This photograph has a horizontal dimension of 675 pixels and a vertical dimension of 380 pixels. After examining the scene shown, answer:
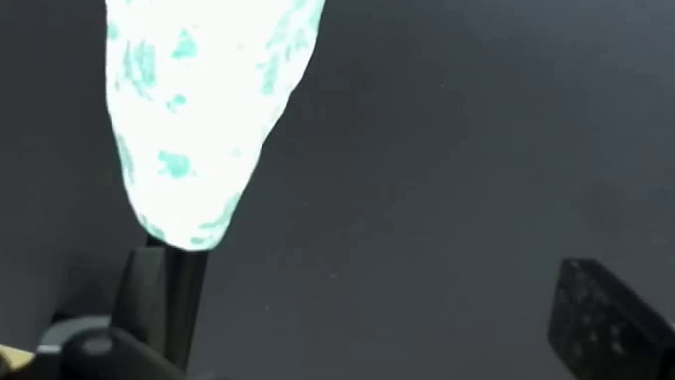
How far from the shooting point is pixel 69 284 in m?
0.445

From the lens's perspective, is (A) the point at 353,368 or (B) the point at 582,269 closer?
(B) the point at 582,269

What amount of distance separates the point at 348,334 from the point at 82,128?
0.226 metres

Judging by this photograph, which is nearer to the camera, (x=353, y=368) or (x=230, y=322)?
(x=230, y=322)

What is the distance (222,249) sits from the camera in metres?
0.458

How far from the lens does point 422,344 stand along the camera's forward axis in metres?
0.516

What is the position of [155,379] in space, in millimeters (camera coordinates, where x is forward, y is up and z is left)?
(101, -27, 26)

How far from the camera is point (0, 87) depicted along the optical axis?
390 mm

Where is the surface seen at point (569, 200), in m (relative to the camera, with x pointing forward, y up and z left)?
(0.494, -0.007, -0.147)

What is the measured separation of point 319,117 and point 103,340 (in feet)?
1.095

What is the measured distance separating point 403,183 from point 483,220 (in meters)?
0.061

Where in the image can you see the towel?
(218, 14)

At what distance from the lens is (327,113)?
438 mm

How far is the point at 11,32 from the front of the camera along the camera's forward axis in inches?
14.94

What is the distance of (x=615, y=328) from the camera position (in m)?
0.145

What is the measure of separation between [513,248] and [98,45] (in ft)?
0.969

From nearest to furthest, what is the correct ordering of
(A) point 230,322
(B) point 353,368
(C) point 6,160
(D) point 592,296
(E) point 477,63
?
(D) point 592,296 → (C) point 6,160 → (E) point 477,63 → (A) point 230,322 → (B) point 353,368

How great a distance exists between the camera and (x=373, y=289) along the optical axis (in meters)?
0.492
